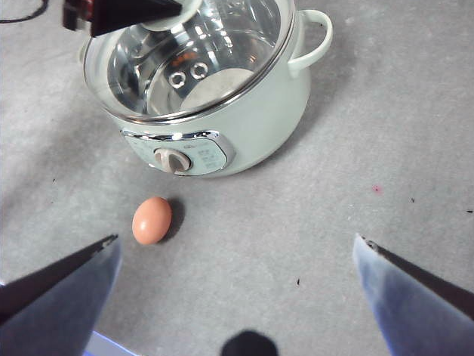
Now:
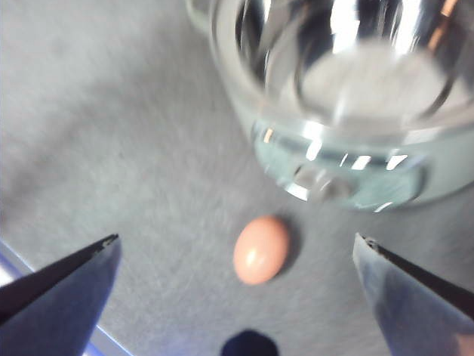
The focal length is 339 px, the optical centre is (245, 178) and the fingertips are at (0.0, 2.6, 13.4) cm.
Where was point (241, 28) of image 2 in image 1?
[115, 81]
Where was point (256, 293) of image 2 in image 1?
[154, 253]
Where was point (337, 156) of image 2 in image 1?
[167, 137]
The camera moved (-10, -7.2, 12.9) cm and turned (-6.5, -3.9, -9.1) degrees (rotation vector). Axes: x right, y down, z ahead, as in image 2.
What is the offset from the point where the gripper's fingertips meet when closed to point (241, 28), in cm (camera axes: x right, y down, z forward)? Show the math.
Same point in image 1: (115, 81)
Lens distortion: small
With the camera's turn undone = (115, 81) rotated by (6.5, 3.9, 9.1) degrees = (156, 22)
Disparity in x = 156 - 241 = -85 px
Pixels from centre = 156 - 245 = -89 px
Depth = (focal length * move right - pixels from centre * move ahead) / disparity = (339 * (-10) - (-89) * 12.9) / (-85) = (-3390 - (-1148.1)) / (-85) = -2241.9 / (-85) = 26.4 cm
Right of the camera = (x - centre x) * depth / focal length = (241 - 245) * 26.4 / 339 = -0.3 cm
Down from the camera = (y - centre y) * depth / focal length = (28 - 178) * 26.4 / 339 = -11.7 cm
From the fingertips = (right, down, depth) - fingertips = (-0.3, -11.7, 26.4) - (0.0, 2.6, 13.4) = (-0.3, -14.3, 13.0) cm
If I closed now, would that point be between the fingertips? no
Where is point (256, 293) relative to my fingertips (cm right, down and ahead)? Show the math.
Same point in image 1: (154, 253)
Lens distortion: small
With the camera's turn undone = (154, 253) rotated by (6.5, 3.9, 9.1) degrees = (172, 200)
Disparity in y = 200 - 293 = -93 px
Pixels from centre = 200 - 178 = 22 px
Depth = (focal length * move down - pixels from centre * move ahead) / disparity = (339 * (-7.2) - 22 * 12.9) / (-93) = (-2440.8 - 283.8) / (-93) = -2724.6 / (-93) = 29.3 cm
Right of the camera = (x - centre x) * depth / focal length = (256 - 245) * 29.3 / 339 = 1.0 cm
Down from the camera = (y - centre y) * depth / focal length = (293 - 178) * 29.3 / 339 = 9.9 cm
From the fingertips = (right, down, depth) - fingertips = (1.0, 9.9, 29.3) - (0.0, 2.6, 13.4) = (1.0, 7.3, 15.9) cm
If I closed now, would that point be between the fingertips? no
